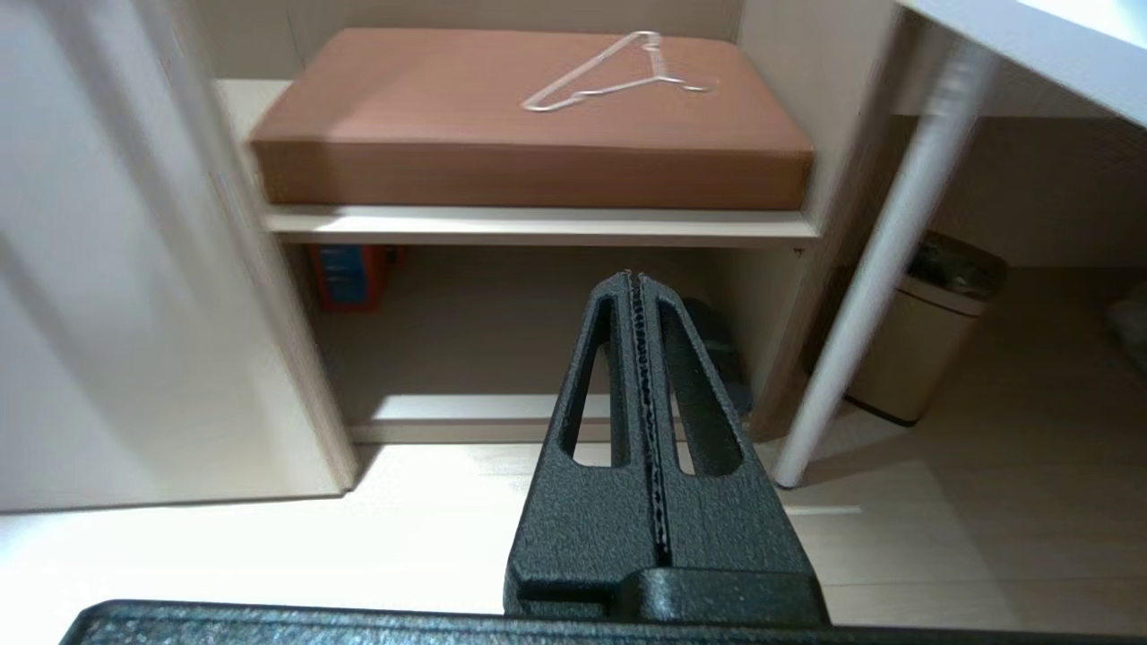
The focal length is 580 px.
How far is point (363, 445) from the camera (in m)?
0.979
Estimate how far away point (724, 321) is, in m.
1.089
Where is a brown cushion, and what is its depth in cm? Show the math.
Position in the image: (396, 128)
Endpoints: (265, 115), (792, 121)
Apparent size = sqrt((792 - 265)^2 + (121 - 115)^2) = 527 px
True size ≈ 67.9 cm
Distance from the camera = focal length * true size / apparent size = 580 * 67.9 / 527 = 74.7 cm
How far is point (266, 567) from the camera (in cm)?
81.9
